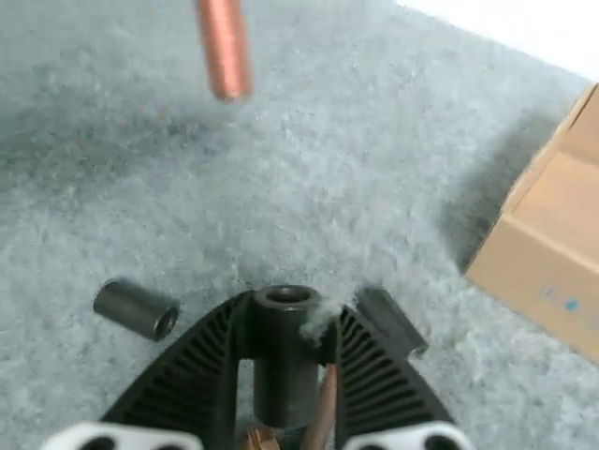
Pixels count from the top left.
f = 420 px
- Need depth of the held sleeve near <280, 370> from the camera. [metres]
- I'd say 0.11 meters.
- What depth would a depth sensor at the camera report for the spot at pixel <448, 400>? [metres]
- About 0.19 meters from the camera.
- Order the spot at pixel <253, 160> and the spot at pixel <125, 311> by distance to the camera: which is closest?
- It looks like the spot at pixel <125, 311> is nearer.
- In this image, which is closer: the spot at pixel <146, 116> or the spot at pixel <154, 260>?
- Pretty sure it's the spot at pixel <154, 260>.
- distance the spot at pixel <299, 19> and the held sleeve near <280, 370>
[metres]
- The distance is about 0.38 meters.
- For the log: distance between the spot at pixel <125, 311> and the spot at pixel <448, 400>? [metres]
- Just about 0.15 meters.
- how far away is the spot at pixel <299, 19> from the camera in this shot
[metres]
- It's roughly 0.40 meters from the lens.
